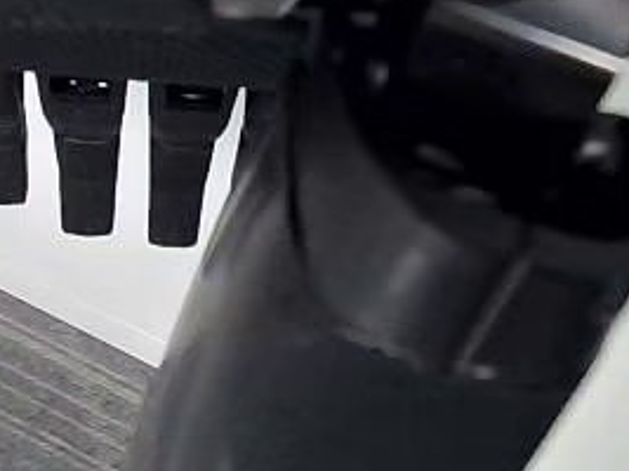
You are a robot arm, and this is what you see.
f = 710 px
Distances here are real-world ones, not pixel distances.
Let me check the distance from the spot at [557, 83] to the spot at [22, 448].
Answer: around 61.2 centimetres
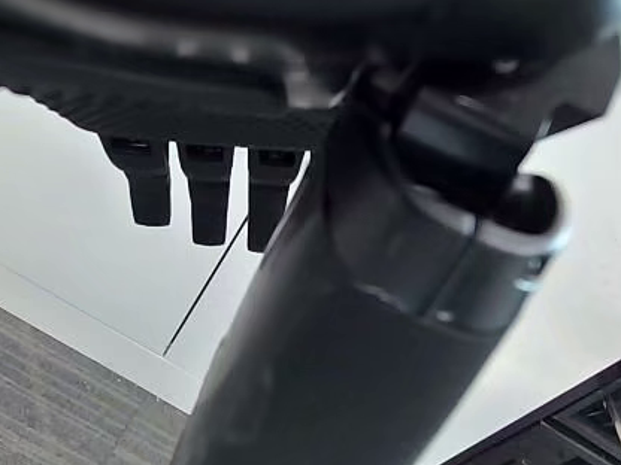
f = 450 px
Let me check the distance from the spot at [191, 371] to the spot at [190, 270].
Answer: around 23.2 centimetres
